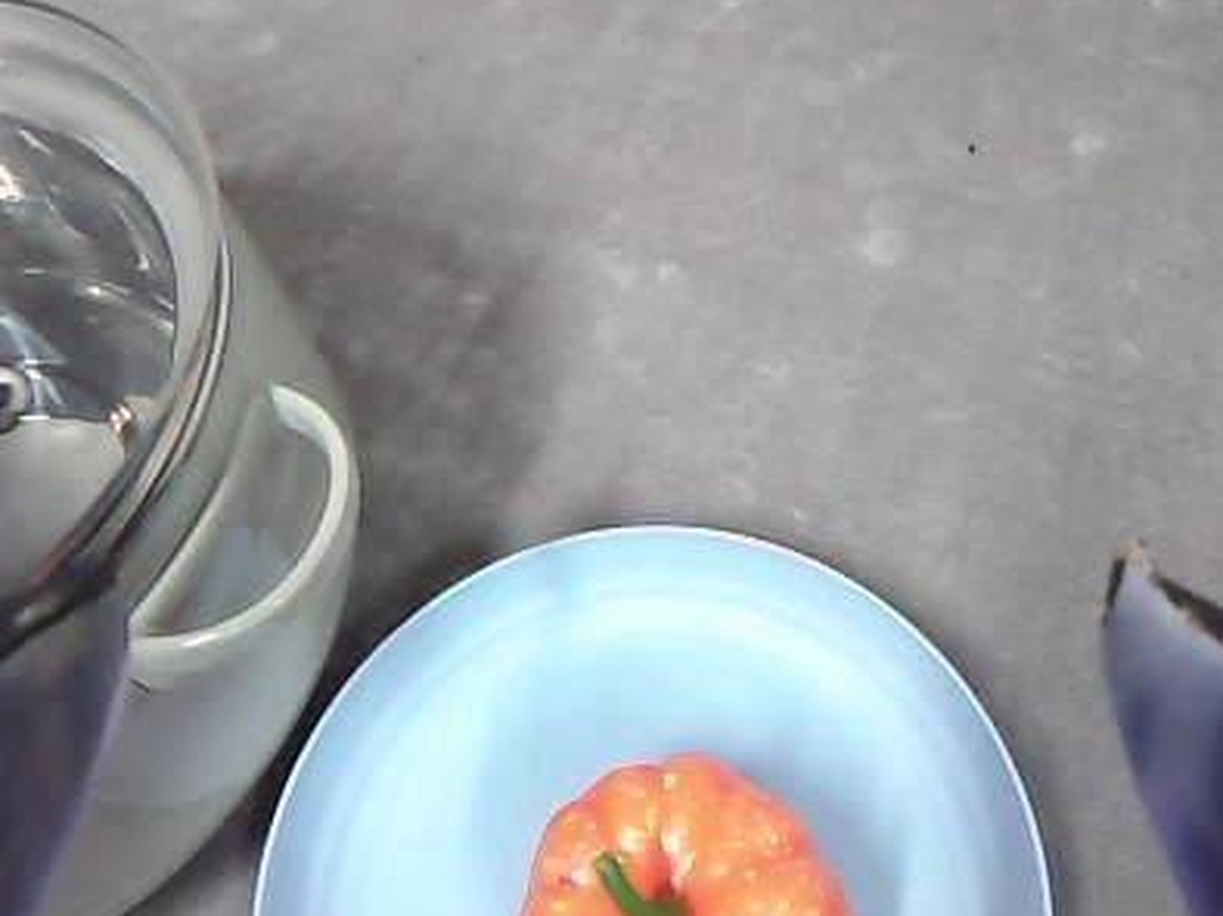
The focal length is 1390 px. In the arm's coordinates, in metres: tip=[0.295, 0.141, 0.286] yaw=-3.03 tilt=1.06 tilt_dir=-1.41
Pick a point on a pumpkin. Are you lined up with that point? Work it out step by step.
Pumpkin: at (690, 892)
Where the gripper would land if it went straight down: below the picture
Gap right in the picture ≈ 0.001 m
Gap up in the picture ≈ 0.038 m
Picture right, in the arm's axes = (cos(yaw), sin(yaw)) = (cos(-3.03), sin(-3.03)) = (-0.994, -0.111)
Picture up, in the arm's axes = (-sin(yaw), cos(yaw)) = (0.111, -0.994)
Move = gap right × picture right + gap up × picture up = 0.001 × (-0.994, -0.111) + 0.038 × (0.111, -0.994) = (0.003, -0.038) m
Goal = tip + move = (0.295, 0.141) + (0.003, -0.038) = (0.298, 0.103) m
Length of the move = √(0.003² + (-0.038)²) = 0.038 m
Lined up (within 0.02 m)? 0.038 ≥ 0.02, so no
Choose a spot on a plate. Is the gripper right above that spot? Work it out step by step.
Plate: at (445, 765)
Where the gripper would land if it went straight down: below the picture
Gap right in the picture ≈ -0.068 m
Gap up in the picture ≈ 0.090 m
Picture right, in the arm's axes = (cos(yaw), sin(yaw)) = (cos(-3.03), sin(-3.03)) = (-0.994, -0.111)
Picture up, in the arm's axes = (-sin(yaw), cos(yaw)) = (0.111, -0.994)
Move = gap right × picture right + gap up × picture up = -0.068 × (-0.994, -0.111) + 0.090 × (0.111, -0.994) = (0.078, -0.082) m
Goal = tip + move = (0.295, 0.141) + (0.078, -0.082) = (0.373, 0.059) m
Length of the move = √(0.078² + (-0.082)²) = 0.113 m
Lined up (within 0.02 m)? 0.113 ≥ 0.02, so no
